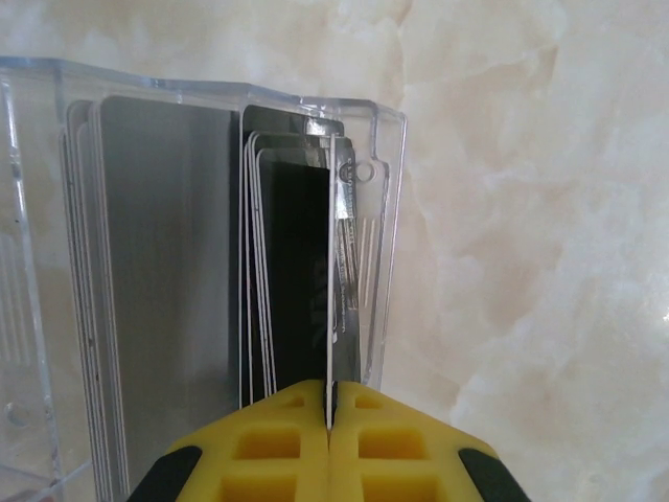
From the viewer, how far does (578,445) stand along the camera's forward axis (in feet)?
0.457

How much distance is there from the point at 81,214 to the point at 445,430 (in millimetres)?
74

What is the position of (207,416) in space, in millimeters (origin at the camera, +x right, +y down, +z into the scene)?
(-29, 40, 100)

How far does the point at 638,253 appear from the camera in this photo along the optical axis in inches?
4.78

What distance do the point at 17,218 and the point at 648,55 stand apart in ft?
0.761

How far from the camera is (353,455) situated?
0.062m

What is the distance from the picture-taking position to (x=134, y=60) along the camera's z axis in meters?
0.145

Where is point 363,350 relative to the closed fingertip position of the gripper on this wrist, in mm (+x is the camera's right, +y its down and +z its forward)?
(12, 0, 54)

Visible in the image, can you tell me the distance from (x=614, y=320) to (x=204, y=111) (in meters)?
0.133

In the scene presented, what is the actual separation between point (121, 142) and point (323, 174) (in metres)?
0.047

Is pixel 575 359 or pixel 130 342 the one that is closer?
pixel 130 342

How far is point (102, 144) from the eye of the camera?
0.232ft

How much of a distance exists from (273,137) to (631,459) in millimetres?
155

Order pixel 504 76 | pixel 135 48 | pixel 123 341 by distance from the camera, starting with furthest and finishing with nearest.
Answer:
1. pixel 135 48
2. pixel 504 76
3. pixel 123 341

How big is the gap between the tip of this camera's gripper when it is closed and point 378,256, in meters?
0.060

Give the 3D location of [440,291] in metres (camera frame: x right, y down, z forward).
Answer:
(0.038, 0.012, 0.138)

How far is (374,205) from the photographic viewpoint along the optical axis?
0.447 ft

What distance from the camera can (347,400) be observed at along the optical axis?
8.1 centimetres

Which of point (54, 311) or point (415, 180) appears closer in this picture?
point (415, 180)

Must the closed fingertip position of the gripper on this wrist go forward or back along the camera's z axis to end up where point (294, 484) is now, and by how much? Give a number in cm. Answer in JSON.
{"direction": "back", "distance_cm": 3.6}

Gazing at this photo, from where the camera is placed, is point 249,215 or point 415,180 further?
point 415,180

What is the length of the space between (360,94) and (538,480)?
148 millimetres

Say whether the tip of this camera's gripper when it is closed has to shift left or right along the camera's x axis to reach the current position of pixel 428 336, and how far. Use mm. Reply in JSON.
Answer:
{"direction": "right", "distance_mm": 34}

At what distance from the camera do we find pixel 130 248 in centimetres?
7.8

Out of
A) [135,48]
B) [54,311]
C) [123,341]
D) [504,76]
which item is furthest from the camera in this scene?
[54,311]

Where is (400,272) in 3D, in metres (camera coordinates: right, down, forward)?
(0.025, 0.006, 0.140)

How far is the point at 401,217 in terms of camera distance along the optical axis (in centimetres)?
13.6
